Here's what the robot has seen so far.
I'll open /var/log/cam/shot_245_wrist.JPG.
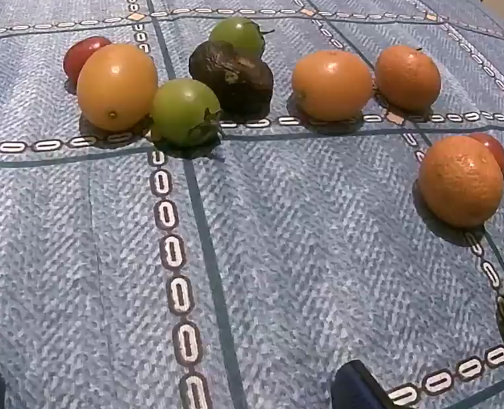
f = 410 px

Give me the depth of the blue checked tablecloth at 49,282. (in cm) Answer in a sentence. The z-distance from the camera to the blue checked tablecloth at 49,282 is 11.7 cm.
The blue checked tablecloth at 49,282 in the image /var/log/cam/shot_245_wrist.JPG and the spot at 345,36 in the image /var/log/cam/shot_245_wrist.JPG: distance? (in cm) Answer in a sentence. Going straight from the blue checked tablecloth at 49,282 in the image /var/log/cam/shot_245_wrist.JPG to the spot at 345,36 in the image /var/log/cam/shot_245_wrist.JPG covers 25.0 cm.
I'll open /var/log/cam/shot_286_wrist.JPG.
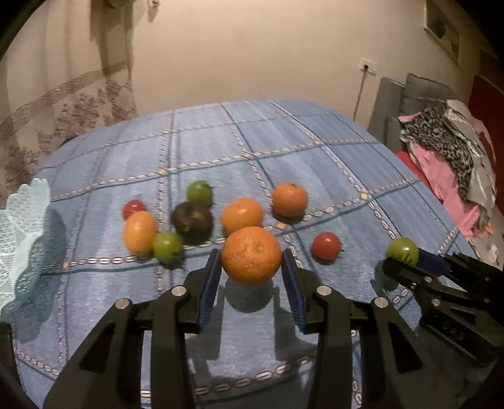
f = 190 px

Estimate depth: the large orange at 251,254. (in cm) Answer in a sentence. From the viewpoint of this photo, the large orange at 251,254 is 10.5 cm away.
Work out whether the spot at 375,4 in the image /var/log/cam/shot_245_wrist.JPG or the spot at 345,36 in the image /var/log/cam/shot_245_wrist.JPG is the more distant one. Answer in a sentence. Ranking the spot at 375,4 in the image /var/log/cam/shot_245_wrist.JPG and the spot at 345,36 in the image /var/log/cam/shot_245_wrist.JPG by depth, the farther comes out as the spot at 375,4 in the image /var/log/cam/shot_245_wrist.JPG.
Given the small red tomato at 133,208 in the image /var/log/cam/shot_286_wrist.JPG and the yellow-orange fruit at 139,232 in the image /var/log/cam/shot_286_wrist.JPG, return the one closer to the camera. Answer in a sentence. Of the yellow-orange fruit at 139,232 in the image /var/log/cam/shot_286_wrist.JPG and the small red tomato at 133,208 in the image /var/log/cam/shot_286_wrist.JPG, the one nearer the lens is the yellow-orange fruit.
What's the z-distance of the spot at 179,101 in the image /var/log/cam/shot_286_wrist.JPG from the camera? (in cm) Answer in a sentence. Seen from the camera, the spot at 179,101 in the image /var/log/cam/shot_286_wrist.JPG lies at a depth of 92.1 cm.
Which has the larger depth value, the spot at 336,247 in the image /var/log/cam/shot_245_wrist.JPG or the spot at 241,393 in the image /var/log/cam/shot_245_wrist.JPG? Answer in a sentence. When the spot at 336,247 in the image /var/log/cam/shot_245_wrist.JPG and the spot at 241,393 in the image /var/log/cam/shot_245_wrist.JPG are compared by camera distance, the farther is the spot at 336,247 in the image /var/log/cam/shot_245_wrist.JPG.
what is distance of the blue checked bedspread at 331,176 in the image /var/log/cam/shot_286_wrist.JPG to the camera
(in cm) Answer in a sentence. The range from the camera to the blue checked bedspread at 331,176 in the image /var/log/cam/shot_286_wrist.JPG is 25.2 cm.
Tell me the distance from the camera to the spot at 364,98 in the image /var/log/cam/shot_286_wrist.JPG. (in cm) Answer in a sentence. In camera coordinates, the spot at 364,98 in the image /var/log/cam/shot_286_wrist.JPG has a depth of 110.6 cm.
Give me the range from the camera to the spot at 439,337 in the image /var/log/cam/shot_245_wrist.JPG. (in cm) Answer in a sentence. The estimated depth of the spot at 439,337 in the image /var/log/cam/shot_245_wrist.JPG from the camera is 12.8 cm.
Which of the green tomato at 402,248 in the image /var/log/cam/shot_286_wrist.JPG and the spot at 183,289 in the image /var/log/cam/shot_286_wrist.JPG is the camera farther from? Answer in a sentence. Of the green tomato at 402,248 in the image /var/log/cam/shot_286_wrist.JPG and the spot at 183,289 in the image /var/log/cam/shot_286_wrist.JPG, the one with the larger depth is the green tomato at 402,248 in the image /var/log/cam/shot_286_wrist.JPG.
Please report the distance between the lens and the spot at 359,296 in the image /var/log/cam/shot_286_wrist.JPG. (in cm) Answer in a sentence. Seen from the camera, the spot at 359,296 in the image /var/log/cam/shot_286_wrist.JPG lies at a depth of 14.4 cm.
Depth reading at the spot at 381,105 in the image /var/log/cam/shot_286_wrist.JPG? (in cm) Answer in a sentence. Judging by eye, the spot at 381,105 in the image /var/log/cam/shot_286_wrist.JPG is 109.2 cm from the camera.
